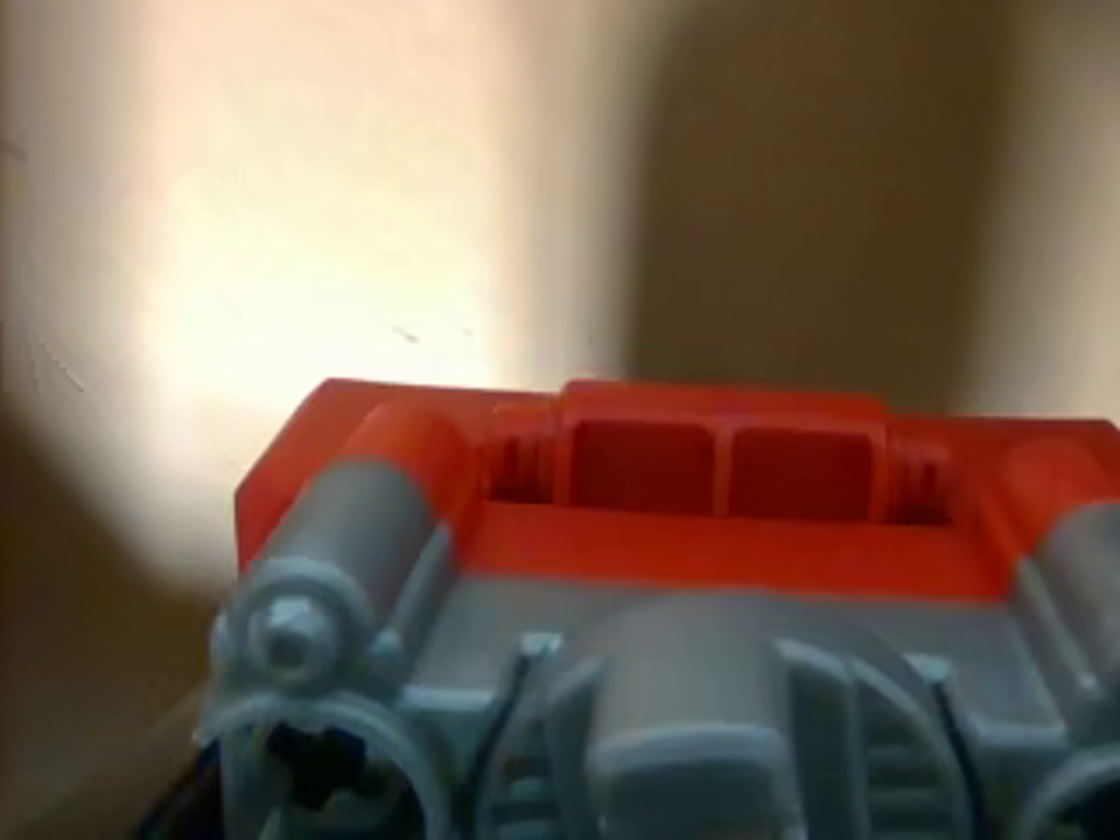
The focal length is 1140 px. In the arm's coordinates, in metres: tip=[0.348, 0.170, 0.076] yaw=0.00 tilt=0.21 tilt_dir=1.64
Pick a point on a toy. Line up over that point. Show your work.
Toy: pixel (736, 680)
Going straight down, the gripper lands at: (700, 449)
Gap right in the image: about 0.003 m
Gap up in the image: about 0.023 m, ignoring height (the point only appears below the landing spot because of the viewpoint)
Image right, in the arm's axes = (cos(yaw), sin(yaw)) = (cos(0.00), sin(0.00)) = (1.000, 0.000)
Image up, in the arm's axes = (-sin(yaw), cos(yaw)) = (0.000, 1.000)
Move = gap right * image right + gap up * image up = 0.003 * (1.000, 0.000) + 0.023 * (0.000, 1.000) = (0.003, 0.023) m
Target = tip + move = (0.348, 0.170) + (0.003, 0.023) = (0.351, 0.193) m
Distance to move = sqrt(0.003^2 + 0.023^2) = 0.023 m
Already lined up (within 0.02 m)? 0.023 >= 0.02, so no
